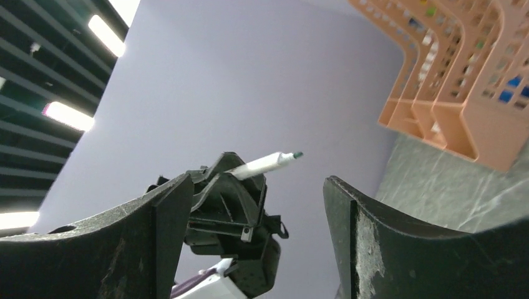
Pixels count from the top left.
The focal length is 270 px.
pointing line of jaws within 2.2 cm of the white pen no
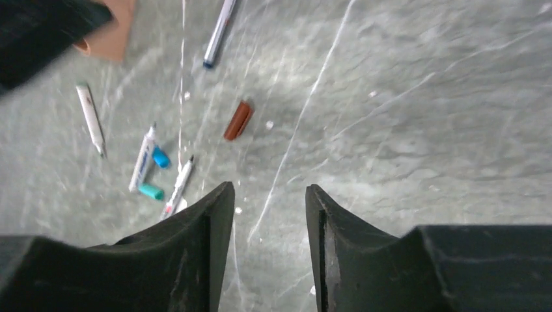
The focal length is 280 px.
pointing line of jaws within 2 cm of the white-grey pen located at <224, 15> no
